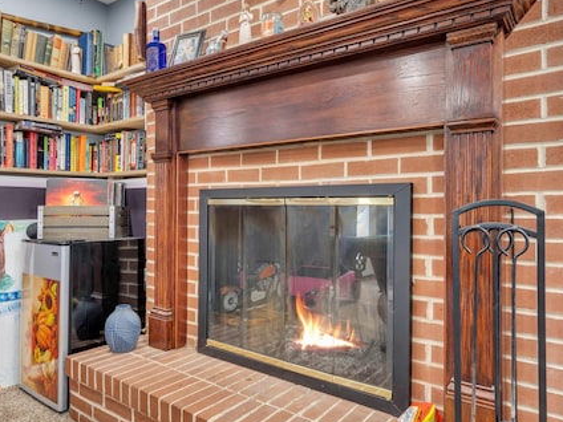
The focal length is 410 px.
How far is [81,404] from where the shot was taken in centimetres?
202

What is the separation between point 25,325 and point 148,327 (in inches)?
32.5

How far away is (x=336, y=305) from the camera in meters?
1.59

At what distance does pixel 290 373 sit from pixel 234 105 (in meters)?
1.17

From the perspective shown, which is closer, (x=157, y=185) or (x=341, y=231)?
(x=341, y=231)

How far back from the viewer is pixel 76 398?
205 centimetres

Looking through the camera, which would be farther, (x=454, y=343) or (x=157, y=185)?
(x=157, y=185)

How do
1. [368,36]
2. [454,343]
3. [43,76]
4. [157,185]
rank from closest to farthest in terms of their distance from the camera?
1. [454,343]
2. [368,36]
3. [157,185]
4. [43,76]

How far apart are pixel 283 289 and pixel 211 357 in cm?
53

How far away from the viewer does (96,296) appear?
2272mm

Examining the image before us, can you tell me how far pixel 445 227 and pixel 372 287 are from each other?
37 centimetres

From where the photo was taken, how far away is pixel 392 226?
1.43 m

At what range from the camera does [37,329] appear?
2311 mm

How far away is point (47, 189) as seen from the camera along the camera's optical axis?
2.54 metres

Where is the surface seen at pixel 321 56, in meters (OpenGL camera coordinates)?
(0.15, 0.56, -1.45)

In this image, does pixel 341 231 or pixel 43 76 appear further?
pixel 43 76

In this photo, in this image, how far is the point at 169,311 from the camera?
6.79ft

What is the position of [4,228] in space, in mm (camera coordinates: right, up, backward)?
(-1696, -107, -2540)

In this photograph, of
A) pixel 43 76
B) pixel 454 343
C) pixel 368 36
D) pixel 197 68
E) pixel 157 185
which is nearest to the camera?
pixel 454 343

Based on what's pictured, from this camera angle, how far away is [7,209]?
2.58m

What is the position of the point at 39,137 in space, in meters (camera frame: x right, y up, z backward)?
(-1.56, 0.48, -2.65)

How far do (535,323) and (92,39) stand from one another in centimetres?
308

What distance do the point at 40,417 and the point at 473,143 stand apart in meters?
2.37
